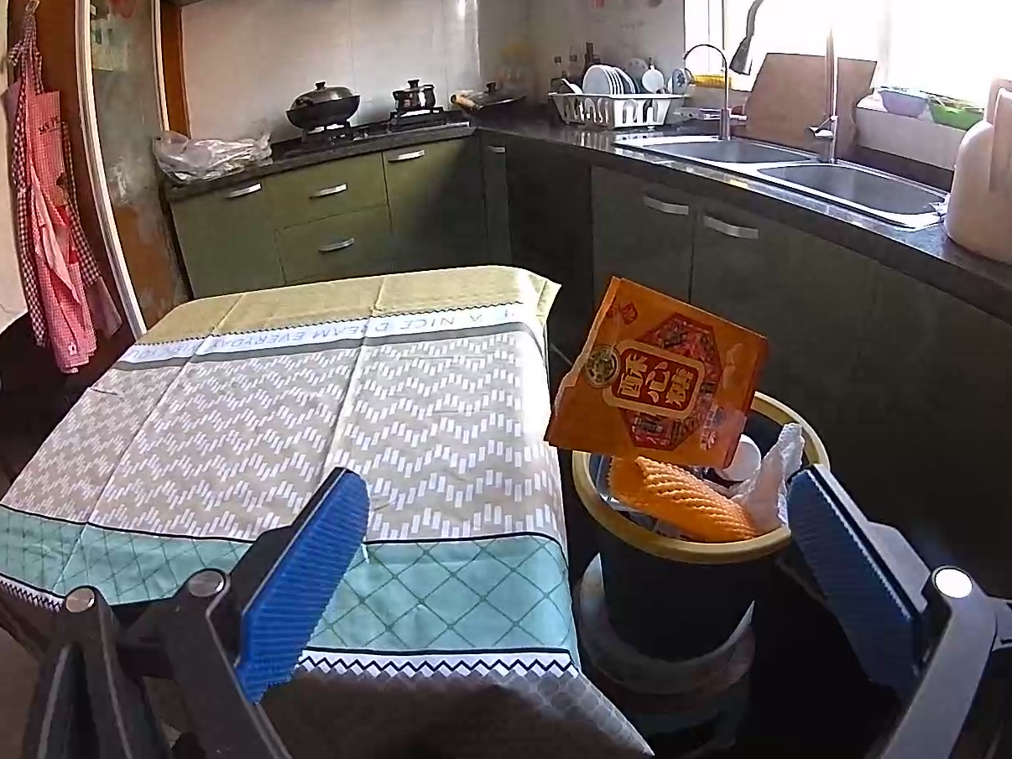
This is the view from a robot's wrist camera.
Operator: If only the right half of the picture were blacked out, would the white plastic bag at x=190, y=159 be mostly blacked out too?
Robot: No.
Operator: Assuming x increases rightward, does the orange snack packet at x=661, y=382 have a smaller x-coordinate than the image's centre pixel?
Robot: No.
